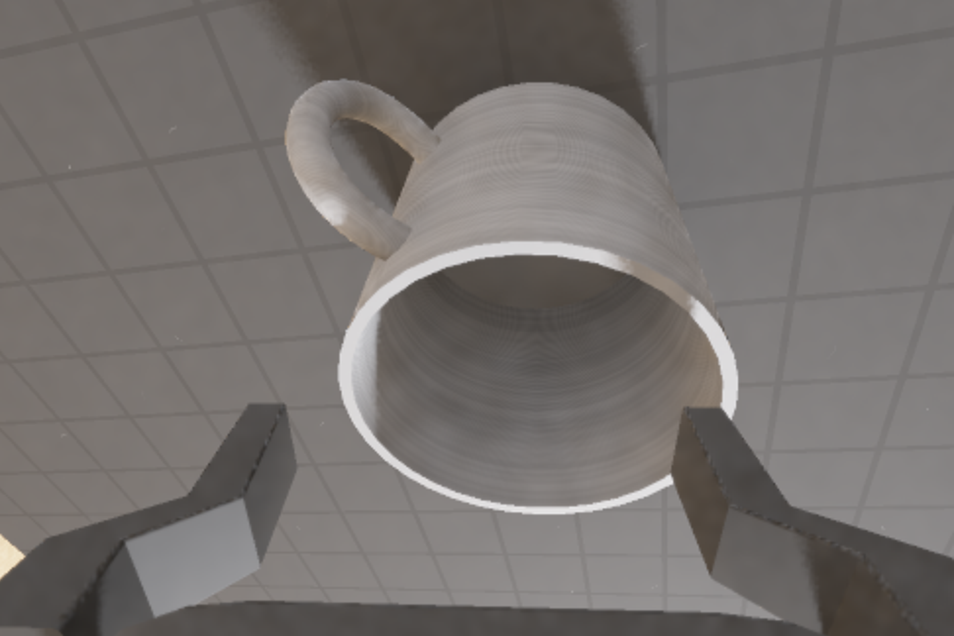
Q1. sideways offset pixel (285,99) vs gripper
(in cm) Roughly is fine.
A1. left: 7 centimeters

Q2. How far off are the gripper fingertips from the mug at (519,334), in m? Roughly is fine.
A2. 0.10 meters

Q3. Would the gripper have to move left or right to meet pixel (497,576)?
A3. right

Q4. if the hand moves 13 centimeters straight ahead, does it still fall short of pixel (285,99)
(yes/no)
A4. no

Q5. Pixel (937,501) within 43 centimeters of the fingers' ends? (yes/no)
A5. yes

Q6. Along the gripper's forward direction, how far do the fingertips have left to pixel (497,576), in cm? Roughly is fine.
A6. 15 centimeters

